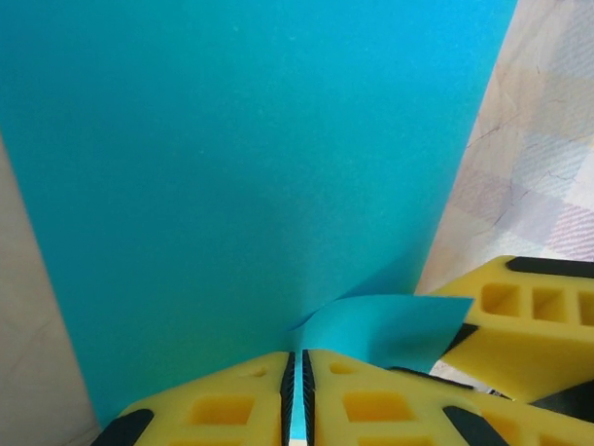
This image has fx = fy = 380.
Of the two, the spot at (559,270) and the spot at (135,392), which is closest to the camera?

the spot at (135,392)

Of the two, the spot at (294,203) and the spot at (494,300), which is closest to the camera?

the spot at (294,203)

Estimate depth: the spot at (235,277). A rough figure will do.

about 7 centimeters

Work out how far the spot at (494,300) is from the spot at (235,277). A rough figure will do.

about 9 centimeters

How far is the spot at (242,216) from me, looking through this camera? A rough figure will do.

about 6 centimeters

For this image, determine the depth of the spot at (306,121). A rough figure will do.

about 6 centimeters

